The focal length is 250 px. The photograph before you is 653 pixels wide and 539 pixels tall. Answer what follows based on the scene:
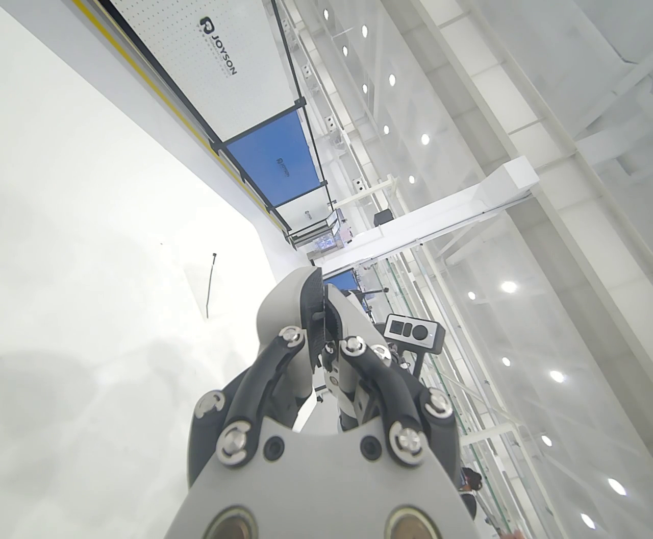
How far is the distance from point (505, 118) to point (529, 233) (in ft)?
4.475

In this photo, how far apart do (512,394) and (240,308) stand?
5.186 m

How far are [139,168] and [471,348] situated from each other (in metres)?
5.452

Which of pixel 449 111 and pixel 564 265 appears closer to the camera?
pixel 564 265

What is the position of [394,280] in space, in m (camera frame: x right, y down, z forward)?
(1.643, -0.116, 5.192)

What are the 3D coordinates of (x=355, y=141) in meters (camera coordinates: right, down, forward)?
(0.776, -3.271, 5.208)

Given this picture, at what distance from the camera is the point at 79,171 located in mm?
240

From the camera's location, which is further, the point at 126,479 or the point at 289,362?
the point at 126,479

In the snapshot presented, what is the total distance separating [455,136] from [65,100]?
161.73 inches

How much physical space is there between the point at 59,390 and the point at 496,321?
4791 millimetres

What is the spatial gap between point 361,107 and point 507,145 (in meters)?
3.717

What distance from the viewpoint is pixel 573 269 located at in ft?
8.155

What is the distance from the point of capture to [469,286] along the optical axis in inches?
164.00

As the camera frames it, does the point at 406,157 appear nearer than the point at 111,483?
No

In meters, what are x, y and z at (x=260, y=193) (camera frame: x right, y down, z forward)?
(-0.784, -1.184, 2.952)

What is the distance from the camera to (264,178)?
2.761 metres

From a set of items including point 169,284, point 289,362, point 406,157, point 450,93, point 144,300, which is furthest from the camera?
point 406,157

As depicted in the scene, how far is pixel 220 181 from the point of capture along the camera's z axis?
218.3cm

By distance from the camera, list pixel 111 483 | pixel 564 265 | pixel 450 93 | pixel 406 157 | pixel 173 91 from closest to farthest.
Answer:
pixel 111 483
pixel 173 91
pixel 564 265
pixel 450 93
pixel 406 157

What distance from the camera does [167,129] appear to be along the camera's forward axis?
5.387 feet

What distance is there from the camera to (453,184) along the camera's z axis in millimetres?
3502

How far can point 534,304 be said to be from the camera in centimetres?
304.7

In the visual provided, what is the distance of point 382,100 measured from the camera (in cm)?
437.2
